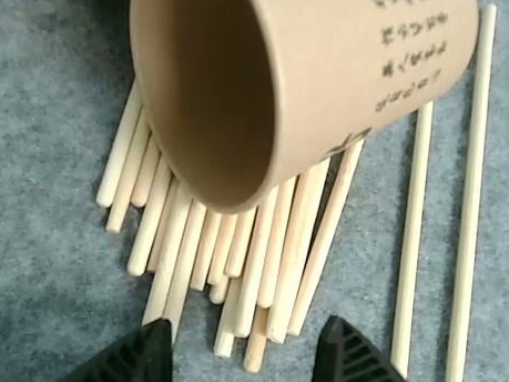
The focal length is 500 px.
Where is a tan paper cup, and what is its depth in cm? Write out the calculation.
Position in the image: (228, 116)
Opposite edges: (141, 91), (444, 91)
Apparent size = 444 - 141 = 303 px
Actual size ≈ 10.2 cm
Distance from the camera = focal length × actual size / apparent size = 500 × 10.2 / 303 = 16.8 cm
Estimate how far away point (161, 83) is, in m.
0.168
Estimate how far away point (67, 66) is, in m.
0.185
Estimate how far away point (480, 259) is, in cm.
20.3
